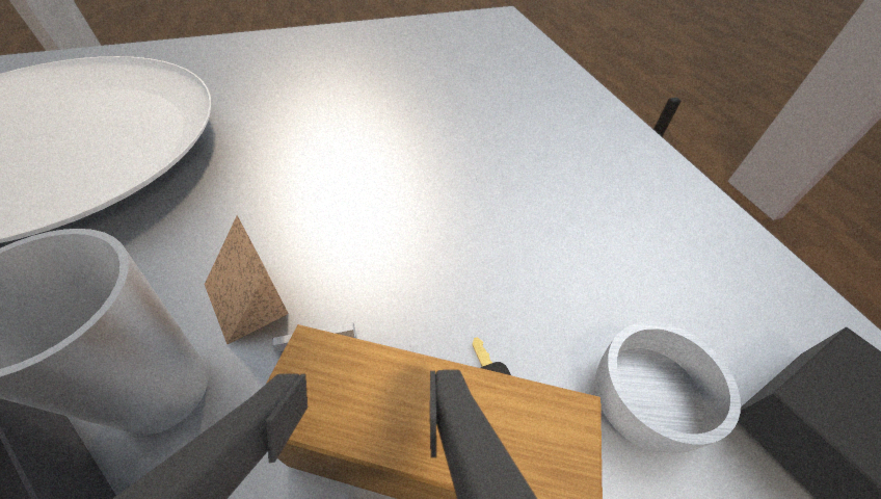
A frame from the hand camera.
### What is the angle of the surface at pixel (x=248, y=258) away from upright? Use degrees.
40

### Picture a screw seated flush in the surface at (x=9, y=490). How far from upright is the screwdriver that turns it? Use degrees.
0

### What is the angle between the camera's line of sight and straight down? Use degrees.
40

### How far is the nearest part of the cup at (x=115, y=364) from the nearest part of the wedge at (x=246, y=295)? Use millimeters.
14

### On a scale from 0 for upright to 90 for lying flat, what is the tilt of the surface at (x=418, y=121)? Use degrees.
90

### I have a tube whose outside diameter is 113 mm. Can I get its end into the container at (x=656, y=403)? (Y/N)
N

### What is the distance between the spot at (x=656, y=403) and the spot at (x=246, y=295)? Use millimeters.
234

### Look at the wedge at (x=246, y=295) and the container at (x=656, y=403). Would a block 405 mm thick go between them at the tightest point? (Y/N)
N

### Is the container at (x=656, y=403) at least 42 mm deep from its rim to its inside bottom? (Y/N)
N

